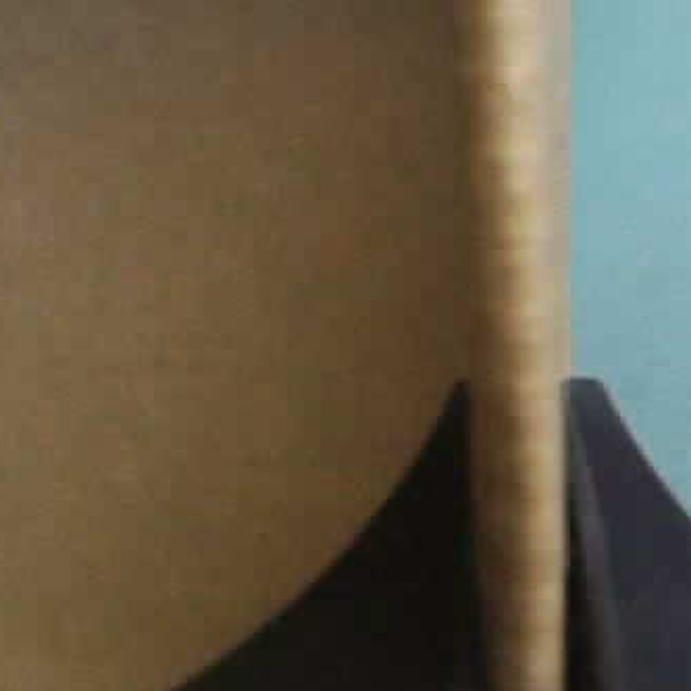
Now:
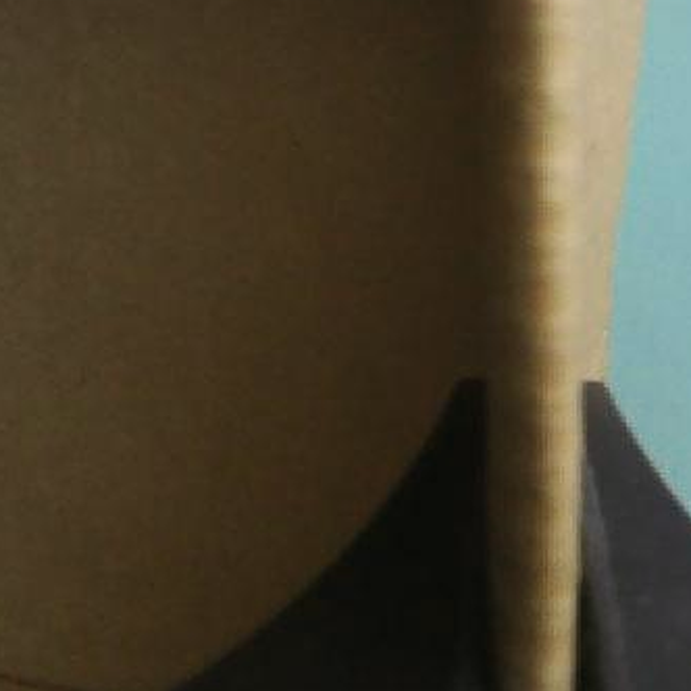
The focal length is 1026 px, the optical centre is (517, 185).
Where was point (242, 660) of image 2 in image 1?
on the gripper
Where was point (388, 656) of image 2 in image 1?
on the gripper
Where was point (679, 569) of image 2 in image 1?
on the gripper
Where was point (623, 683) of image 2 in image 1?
on the gripper
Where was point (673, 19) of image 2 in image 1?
out of view
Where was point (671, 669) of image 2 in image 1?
on the gripper
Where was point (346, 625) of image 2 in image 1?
on the gripper
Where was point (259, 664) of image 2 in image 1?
on the gripper
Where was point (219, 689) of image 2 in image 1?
on the gripper
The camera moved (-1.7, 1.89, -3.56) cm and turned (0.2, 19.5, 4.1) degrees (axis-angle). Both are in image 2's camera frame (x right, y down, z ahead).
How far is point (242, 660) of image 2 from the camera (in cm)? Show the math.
Match in image 1: it moves with the camera, so can't triangulate
Estimated depth: about 6.7 cm
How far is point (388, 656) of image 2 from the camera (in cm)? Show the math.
Match in image 1: it moves with the camera, so can't triangulate
Estimated depth: about 6.7 cm
